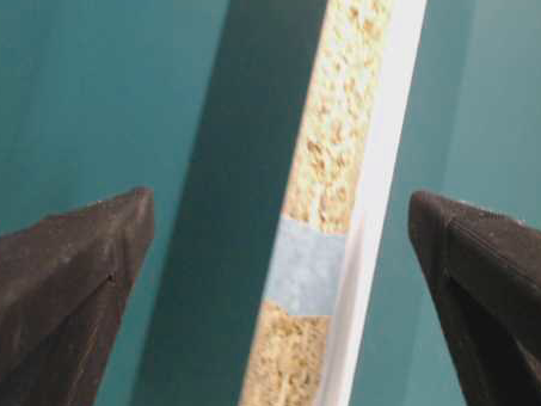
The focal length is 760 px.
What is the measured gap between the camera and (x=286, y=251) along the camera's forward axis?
170 millimetres

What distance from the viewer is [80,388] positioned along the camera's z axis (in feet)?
0.40

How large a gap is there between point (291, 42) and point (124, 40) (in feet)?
0.18

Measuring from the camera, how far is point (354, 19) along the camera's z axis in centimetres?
17.3

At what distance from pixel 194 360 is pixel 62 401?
0.11 meters

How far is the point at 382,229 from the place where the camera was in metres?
0.22

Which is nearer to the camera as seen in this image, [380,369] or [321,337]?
[321,337]

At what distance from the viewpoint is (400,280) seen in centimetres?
21.7

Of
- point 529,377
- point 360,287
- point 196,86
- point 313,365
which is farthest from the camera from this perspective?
point 196,86

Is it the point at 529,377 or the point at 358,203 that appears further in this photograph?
the point at 358,203

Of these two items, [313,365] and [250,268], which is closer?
[313,365]

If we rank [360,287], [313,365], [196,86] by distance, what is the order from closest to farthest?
[313,365]
[360,287]
[196,86]

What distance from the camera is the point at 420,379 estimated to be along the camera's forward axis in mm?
212

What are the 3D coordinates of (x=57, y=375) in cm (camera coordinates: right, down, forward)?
(-3.2, 2.6, 11.5)

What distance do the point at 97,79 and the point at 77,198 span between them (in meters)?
0.04

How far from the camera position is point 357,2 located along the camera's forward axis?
0.570ft

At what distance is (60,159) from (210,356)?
0.08m

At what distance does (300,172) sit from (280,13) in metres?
0.08

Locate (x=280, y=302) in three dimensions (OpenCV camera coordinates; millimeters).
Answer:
(2, 22, 169)

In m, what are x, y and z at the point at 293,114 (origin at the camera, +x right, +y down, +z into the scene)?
(0.007, -0.026, 0.225)

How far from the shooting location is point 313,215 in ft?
0.56

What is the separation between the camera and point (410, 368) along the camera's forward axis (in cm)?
21.3
